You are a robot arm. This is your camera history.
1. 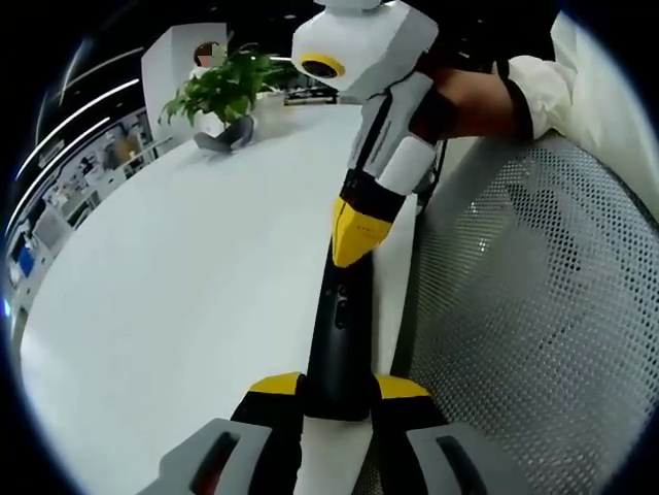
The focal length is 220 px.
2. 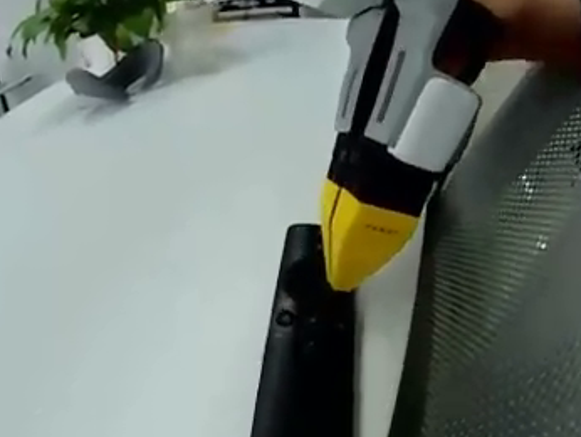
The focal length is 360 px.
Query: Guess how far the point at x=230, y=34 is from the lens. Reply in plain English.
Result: The depth is 956 millimetres.
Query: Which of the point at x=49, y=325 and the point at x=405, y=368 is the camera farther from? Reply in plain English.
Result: The point at x=49, y=325, I'd say.
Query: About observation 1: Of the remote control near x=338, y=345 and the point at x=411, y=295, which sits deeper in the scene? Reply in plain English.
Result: The point at x=411, y=295 is deeper.
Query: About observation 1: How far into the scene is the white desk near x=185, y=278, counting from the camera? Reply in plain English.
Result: The white desk near x=185, y=278 sits about 180 millimetres away.
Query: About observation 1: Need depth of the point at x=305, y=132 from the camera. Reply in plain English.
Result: It's about 530 millimetres away.
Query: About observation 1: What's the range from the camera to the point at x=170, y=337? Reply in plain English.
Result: 136 millimetres from the camera.
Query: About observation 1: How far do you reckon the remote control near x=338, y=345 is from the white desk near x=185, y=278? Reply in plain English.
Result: Close to 169 millimetres.
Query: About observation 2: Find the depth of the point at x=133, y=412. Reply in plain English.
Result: The depth is 131 millimetres.
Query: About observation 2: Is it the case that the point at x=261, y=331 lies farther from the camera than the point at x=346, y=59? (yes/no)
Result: No
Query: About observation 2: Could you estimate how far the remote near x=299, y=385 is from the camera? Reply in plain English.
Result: Somewhere near 126 millimetres.
